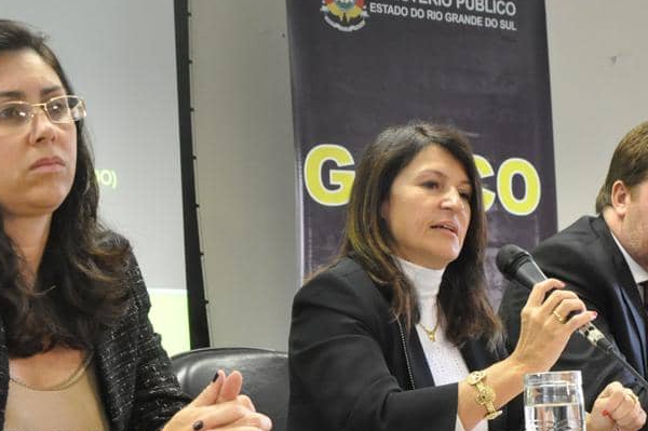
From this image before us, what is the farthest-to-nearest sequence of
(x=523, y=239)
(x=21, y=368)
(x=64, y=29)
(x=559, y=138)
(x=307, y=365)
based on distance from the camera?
(x=559, y=138) > (x=523, y=239) > (x=64, y=29) > (x=307, y=365) > (x=21, y=368)

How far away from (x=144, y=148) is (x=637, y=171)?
146 cm

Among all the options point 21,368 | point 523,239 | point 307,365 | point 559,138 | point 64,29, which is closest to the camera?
point 21,368

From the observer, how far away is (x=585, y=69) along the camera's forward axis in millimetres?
5218

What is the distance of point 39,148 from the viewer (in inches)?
68.4

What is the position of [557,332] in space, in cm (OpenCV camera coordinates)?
(35, 17, 186)

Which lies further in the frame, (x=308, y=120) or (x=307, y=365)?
(x=308, y=120)

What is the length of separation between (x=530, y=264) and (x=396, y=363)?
402mm

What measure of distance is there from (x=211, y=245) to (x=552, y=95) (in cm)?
175

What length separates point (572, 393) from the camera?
5.06 feet

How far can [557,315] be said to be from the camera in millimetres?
1851

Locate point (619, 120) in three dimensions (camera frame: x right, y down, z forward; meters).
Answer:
(1.26, -0.40, 5.31)

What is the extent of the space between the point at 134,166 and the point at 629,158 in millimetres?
1430

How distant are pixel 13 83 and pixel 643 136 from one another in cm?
160

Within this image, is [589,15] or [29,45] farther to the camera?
[589,15]

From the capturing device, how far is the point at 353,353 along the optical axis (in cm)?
211

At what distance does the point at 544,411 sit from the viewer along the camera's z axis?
5.02 feet

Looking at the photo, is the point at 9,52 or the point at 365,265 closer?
the point at 9,52

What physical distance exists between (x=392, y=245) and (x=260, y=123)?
1.91 metres

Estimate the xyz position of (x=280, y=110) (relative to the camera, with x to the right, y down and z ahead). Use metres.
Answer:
(-0.15, -0.36, 4.31)

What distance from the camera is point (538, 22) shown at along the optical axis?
4.50 meters

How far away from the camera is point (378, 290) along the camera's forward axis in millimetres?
2282

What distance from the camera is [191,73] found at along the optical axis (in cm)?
410
